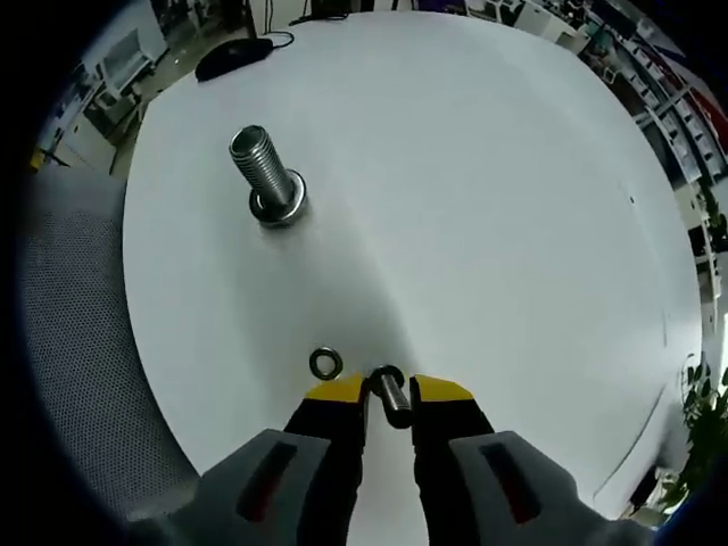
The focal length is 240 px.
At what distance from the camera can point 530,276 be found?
0.146 m

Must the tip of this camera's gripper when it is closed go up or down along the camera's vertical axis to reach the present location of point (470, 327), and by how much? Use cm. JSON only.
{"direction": "up", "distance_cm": 2.2}

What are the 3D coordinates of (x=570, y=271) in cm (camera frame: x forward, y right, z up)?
(15.0, 15.6, 0.1)

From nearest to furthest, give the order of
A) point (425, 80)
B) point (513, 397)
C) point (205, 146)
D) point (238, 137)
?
point (238, 137)
point (513, 397)
point (205, 146)
point (425, 80)

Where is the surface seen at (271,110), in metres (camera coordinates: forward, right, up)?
(0.160, -0.094, 0.141)

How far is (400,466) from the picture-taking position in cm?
11.6

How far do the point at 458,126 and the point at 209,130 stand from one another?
0.226m

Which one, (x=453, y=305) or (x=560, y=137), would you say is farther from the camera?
(x=560, y=137)

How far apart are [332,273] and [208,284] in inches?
3.39

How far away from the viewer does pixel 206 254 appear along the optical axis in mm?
133

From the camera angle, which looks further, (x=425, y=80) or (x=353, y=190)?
(x=425, y=80)

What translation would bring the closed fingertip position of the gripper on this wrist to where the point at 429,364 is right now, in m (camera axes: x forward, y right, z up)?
(0.003, 0.018, 0.002)

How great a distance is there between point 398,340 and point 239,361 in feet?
0.323

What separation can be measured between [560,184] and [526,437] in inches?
8.62

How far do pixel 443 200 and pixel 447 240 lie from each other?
28 millimetres

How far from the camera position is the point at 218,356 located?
0.399ft

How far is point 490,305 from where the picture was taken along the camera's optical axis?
0.140 meters

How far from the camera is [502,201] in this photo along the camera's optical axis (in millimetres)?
155

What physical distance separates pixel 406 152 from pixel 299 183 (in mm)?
79

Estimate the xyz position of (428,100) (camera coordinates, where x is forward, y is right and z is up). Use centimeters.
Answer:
(17.2, 4.4, 15.4)

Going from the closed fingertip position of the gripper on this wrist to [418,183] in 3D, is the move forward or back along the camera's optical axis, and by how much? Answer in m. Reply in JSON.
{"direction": "forward", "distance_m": 0.025}

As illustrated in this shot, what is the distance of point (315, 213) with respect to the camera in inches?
5.64

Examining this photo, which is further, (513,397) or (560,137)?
(560,137)

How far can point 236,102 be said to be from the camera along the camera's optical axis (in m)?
0.162

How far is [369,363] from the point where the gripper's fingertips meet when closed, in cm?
1.7

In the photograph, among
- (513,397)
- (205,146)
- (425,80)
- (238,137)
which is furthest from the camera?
(425,80)

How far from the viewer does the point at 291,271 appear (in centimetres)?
13.6
